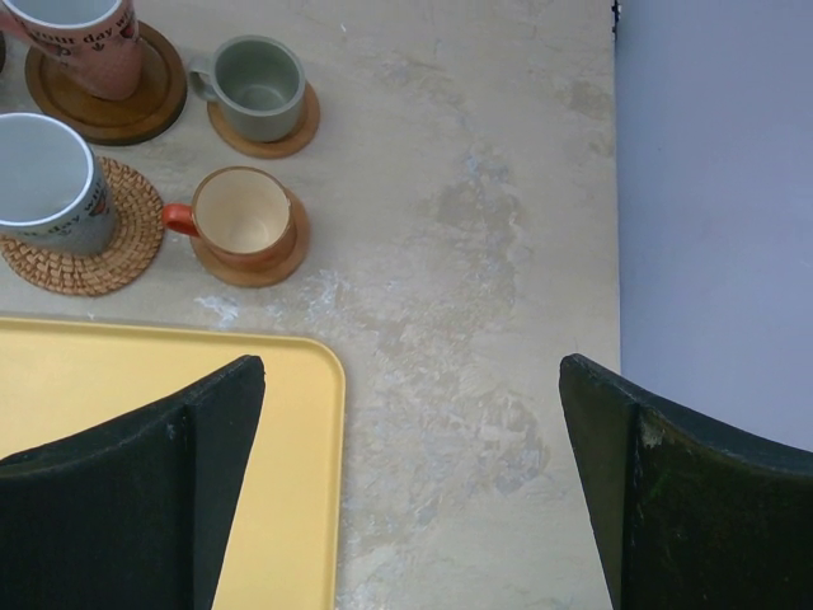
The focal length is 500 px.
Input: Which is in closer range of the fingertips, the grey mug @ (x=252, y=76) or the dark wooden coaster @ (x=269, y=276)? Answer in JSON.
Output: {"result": "dark wooden coaster"}
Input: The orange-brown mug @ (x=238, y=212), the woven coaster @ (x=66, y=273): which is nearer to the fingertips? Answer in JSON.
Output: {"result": "orange-brown mug"}
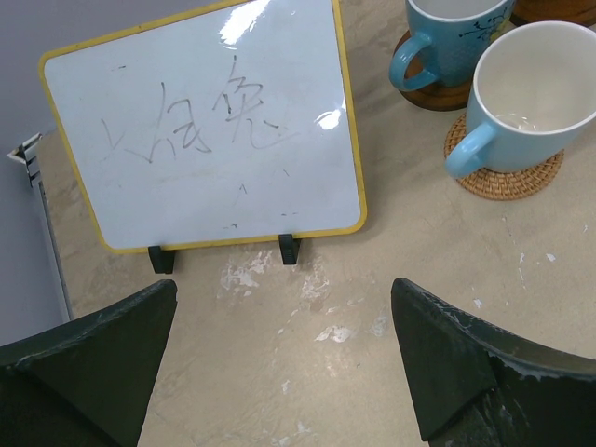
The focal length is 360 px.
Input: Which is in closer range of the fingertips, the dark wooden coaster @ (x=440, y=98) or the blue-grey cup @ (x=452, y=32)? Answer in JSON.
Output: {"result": "blue-grey cup"}
